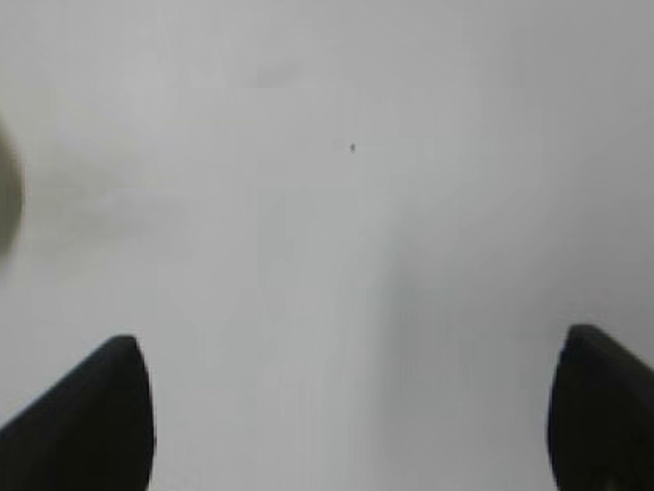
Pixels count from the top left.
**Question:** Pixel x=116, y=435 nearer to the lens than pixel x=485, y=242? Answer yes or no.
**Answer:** yes

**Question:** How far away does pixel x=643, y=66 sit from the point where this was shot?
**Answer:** Depth: 26.9 centimeters.

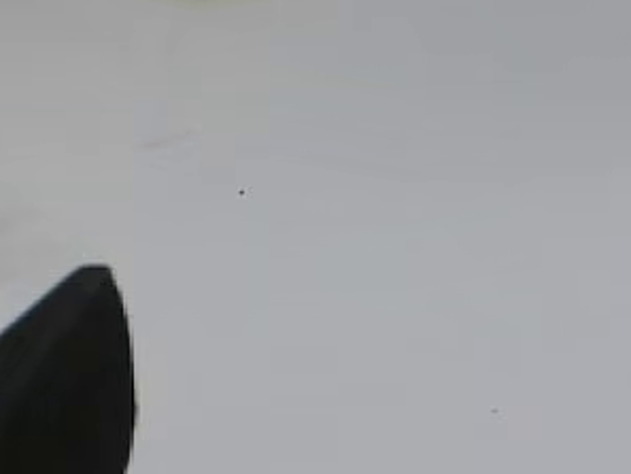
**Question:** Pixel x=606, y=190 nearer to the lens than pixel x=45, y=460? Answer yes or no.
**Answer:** no

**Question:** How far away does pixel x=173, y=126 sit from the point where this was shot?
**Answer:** Depth: 41.5 centimeters.

